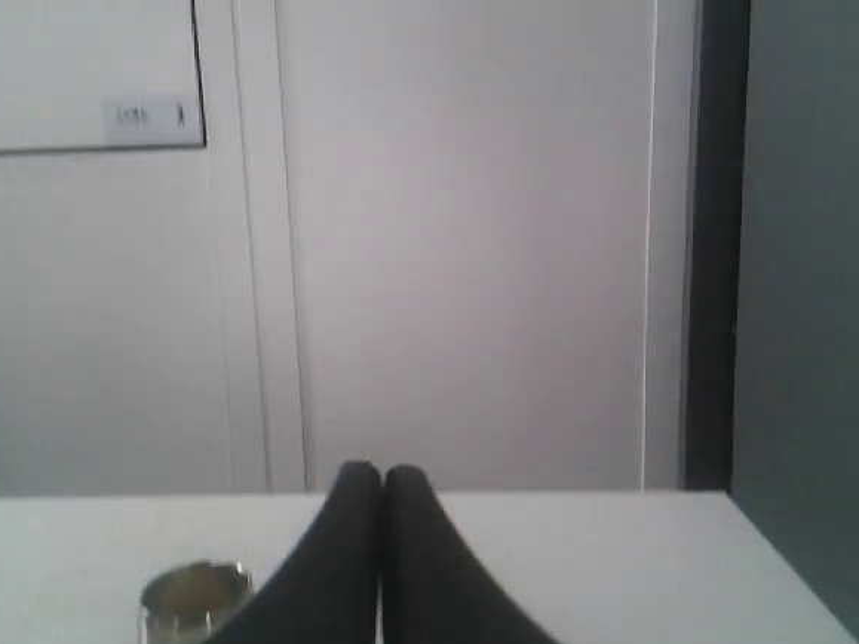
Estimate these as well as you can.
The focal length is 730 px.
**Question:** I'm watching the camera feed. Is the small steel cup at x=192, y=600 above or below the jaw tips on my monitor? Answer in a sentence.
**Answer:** In the image, the small steel cup at x=192, y=600 is below the jaw tips.

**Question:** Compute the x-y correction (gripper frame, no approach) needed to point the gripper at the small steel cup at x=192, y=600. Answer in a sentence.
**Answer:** The sideways and vertical offset from the gripper's axis to the small steel cup at x=192, y=600 is 122 mm to the left and 270 mm down.

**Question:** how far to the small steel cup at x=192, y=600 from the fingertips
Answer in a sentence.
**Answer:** The separation between the fingertips and the small steel cup at x=192, y=600 measures 416 mm.

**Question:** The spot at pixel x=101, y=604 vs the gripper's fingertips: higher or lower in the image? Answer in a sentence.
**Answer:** In the image, the spot at pixel x=101, y=604 appears lower than the gripper's fingertips.

